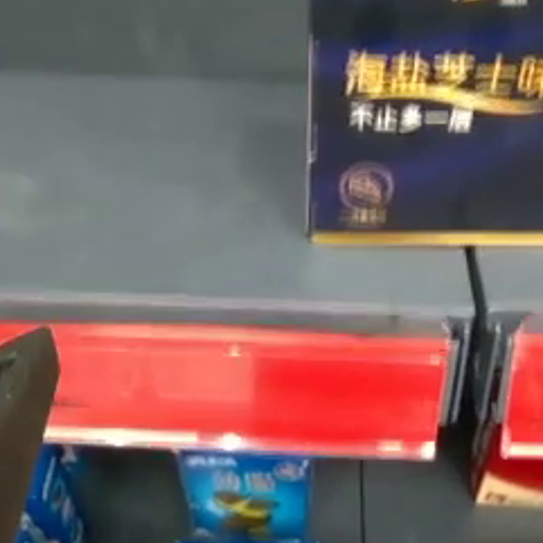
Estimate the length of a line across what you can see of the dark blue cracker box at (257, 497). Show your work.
Physical size ≈ 9.7 cm
Opposite edges: (185, 493), (309, 500)
Size in pixels = √((309 − 185)² + (500 − 493)²) = 124 px
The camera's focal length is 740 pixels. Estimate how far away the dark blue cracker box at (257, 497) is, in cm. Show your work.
Distance from the camera = focal length × physical size ÷ size in pixels = 740 × 9.7 ÷ 124 = 57.9 cm
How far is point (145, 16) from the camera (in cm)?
36.7
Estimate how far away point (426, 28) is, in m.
0.205
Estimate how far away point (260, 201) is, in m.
0.272
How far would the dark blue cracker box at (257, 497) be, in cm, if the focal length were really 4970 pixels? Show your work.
Distance from the camera = focal length × physical size ÷ size in pixels = 4970 × 9.7 ÷ 124 = 388.8 cm
